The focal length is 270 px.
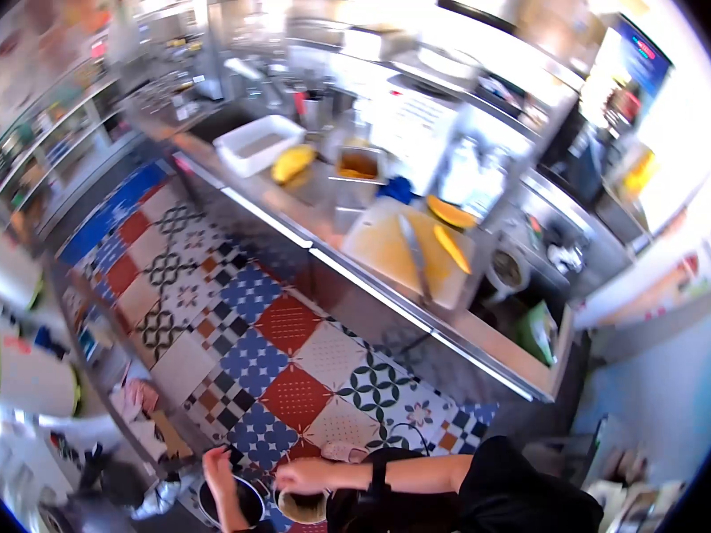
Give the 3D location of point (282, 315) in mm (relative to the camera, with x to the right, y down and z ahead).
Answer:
(-429, 288, 1550)

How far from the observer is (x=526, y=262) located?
937mm

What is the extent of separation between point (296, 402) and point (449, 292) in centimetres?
104.5

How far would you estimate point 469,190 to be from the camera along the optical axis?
91.0 centimetres

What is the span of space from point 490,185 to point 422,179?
0.24m

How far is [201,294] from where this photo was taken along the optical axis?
1541 mm

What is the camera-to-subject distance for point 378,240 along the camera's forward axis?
0.88 metres

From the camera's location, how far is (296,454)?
1.19m

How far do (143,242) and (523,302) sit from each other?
255.5 cm

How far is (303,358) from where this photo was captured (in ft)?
4.75

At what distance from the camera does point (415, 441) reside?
1.27m

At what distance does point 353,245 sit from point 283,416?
1.05m

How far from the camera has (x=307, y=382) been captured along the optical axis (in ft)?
4.55

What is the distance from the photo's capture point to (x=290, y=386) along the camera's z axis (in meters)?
1.37

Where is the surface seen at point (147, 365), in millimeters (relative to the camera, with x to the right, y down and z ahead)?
(-1240, 615, 1212)

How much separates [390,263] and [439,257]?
15.7 centimetres

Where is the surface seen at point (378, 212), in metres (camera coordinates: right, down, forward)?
(0.078, -0.181, 0.909)

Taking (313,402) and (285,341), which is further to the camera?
(285,341)

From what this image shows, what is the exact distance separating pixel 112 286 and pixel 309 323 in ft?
5.34
